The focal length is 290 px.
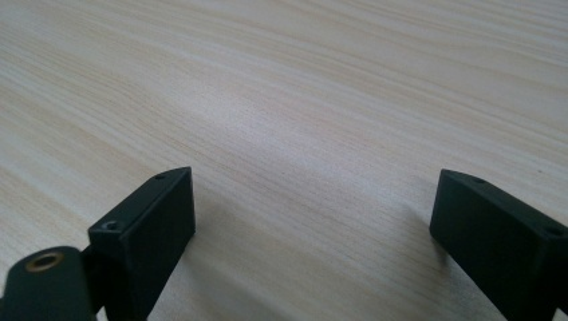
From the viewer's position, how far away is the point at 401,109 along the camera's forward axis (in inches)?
5.09

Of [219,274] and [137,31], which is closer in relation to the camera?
[219,274]

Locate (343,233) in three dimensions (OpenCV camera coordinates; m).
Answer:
(0.021, 0.026, 0.104)

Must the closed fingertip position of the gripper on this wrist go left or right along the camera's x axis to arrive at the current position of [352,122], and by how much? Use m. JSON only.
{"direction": "right", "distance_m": 0.021}

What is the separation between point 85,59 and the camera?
5.59 inches

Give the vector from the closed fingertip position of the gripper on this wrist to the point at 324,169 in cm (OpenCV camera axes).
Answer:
(0.8, -0.3, 0.3)

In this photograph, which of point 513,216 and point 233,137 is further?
point 233,137

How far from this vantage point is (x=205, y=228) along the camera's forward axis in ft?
0.343

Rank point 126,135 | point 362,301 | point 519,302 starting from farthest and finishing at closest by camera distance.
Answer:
point 126,135, point 362,301, point 519,302

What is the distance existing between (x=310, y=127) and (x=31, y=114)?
12.2 cm

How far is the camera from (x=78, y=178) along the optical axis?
11.2 centimetres

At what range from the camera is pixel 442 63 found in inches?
5.60

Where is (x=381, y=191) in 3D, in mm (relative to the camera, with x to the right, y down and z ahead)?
(37, 12, 111)

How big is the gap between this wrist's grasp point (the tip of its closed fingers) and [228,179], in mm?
30

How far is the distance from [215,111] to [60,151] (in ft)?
0.210

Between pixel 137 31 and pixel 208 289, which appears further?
pixel 137 31

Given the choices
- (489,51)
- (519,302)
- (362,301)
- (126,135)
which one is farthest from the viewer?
(489,51)

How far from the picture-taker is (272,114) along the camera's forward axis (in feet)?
0.418

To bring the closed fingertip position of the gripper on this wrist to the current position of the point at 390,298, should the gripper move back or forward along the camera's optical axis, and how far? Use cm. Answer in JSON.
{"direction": "back", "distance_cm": 1.9}

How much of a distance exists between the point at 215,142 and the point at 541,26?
0.182 metres

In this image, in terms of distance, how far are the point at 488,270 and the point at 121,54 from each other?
0.169 meters

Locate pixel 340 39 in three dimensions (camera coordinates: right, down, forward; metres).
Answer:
(0.030, -0.062, 0.150)

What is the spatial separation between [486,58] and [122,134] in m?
0.175

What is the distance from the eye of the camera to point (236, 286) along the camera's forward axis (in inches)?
3.76

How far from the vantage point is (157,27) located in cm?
15.3

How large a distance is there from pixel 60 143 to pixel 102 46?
2.28 inches

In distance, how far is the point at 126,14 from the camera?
0.158 m
